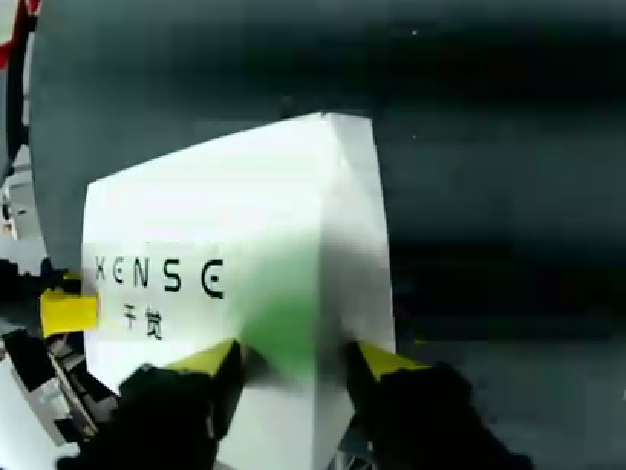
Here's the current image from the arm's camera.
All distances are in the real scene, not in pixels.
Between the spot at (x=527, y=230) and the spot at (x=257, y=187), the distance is 11 centimeters.
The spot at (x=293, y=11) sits 14 centimeters from the camera.
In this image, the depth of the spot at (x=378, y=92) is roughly 13 centimeters.
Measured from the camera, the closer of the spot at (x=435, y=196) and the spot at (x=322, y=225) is the spot at (x=322, y=225).
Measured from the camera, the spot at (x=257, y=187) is 11 centimeters away.
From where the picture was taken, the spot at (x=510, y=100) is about 11 centimeters away.
